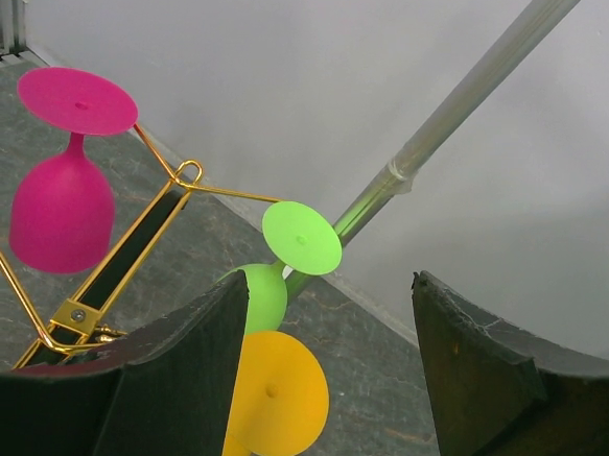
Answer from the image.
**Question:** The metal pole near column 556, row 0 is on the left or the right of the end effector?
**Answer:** Should be right.

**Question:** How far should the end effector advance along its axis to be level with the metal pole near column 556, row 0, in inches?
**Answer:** Looks like 6.1 in.

